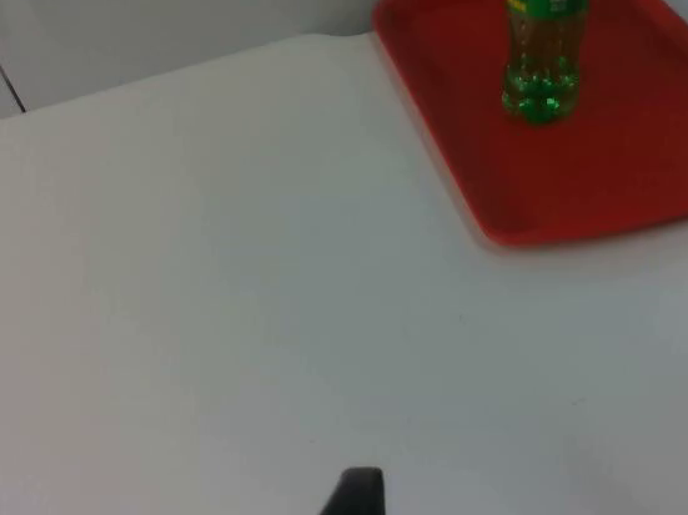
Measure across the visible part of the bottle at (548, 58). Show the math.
True span: about 5.2 cm
Edge pixels: (510, 57), (577, 60)
Apparent span = sqrt((577 - 510)^2 + (60 - 57)^2) = 67 px
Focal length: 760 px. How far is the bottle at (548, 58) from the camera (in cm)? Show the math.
Distance from the camera = focal length * true span / apparent span = 760 * 5.2 / 67 = 59.0 cm
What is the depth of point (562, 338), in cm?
49.0
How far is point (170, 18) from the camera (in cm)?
67.5
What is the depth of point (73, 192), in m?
0.61
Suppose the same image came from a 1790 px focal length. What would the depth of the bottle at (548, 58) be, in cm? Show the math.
Distance from the camera = focal length * true span / apparent span = 1790 * 5.2 / 67 = 138.9 cm
